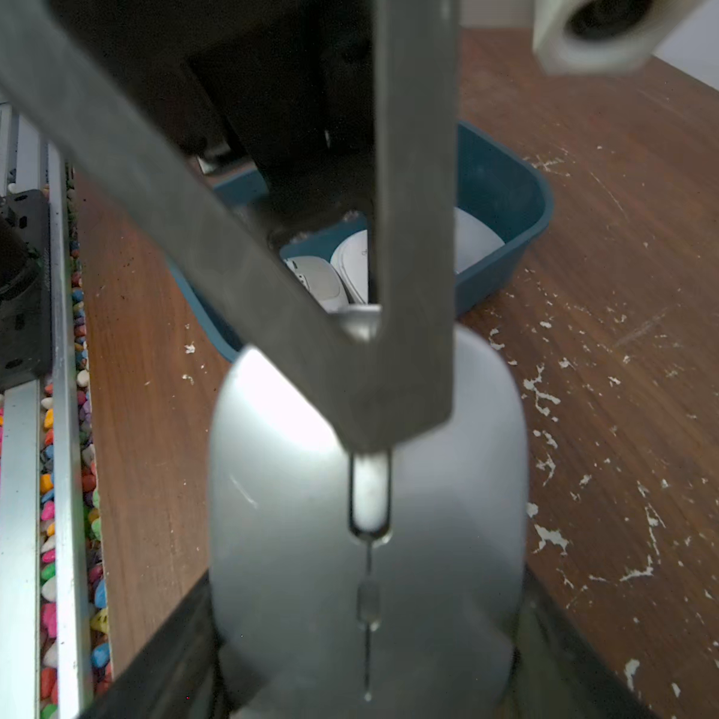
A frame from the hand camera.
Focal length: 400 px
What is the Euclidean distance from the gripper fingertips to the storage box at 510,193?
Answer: 27.8 cm.
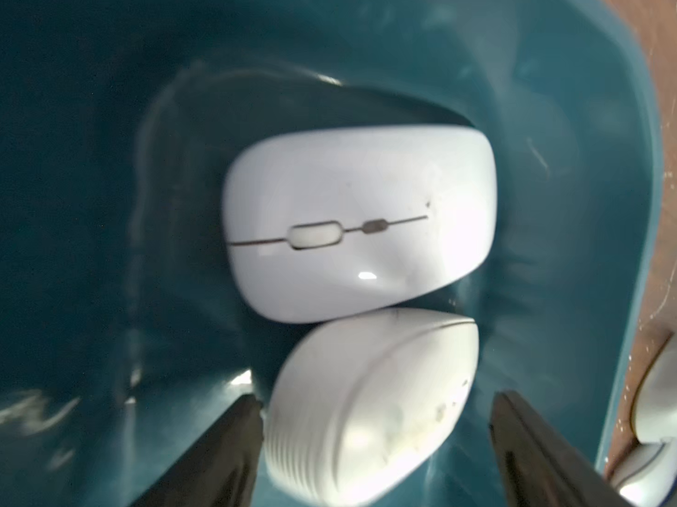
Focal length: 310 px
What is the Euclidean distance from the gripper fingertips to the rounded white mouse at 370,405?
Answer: 0.8 cm.
